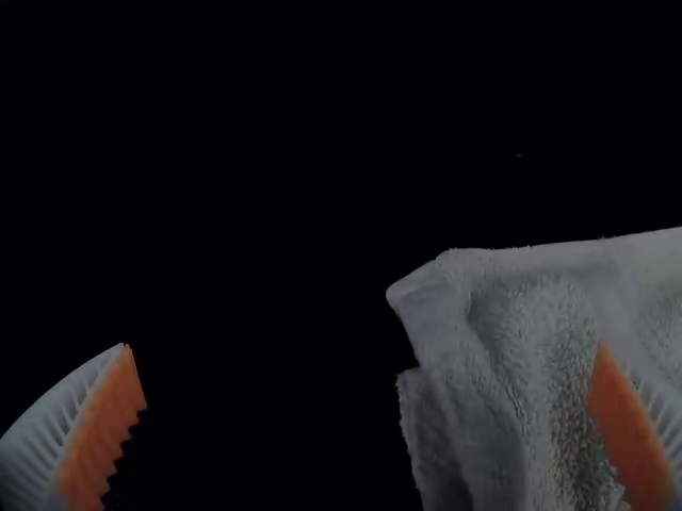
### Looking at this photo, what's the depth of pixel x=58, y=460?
8.1 centimeters.

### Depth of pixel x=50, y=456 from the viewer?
8.1 centimeters.

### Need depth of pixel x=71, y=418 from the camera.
8.9 centimeters.

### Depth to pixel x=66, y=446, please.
8.4 centimeters.

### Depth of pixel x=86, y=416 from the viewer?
9.1 centimeters.

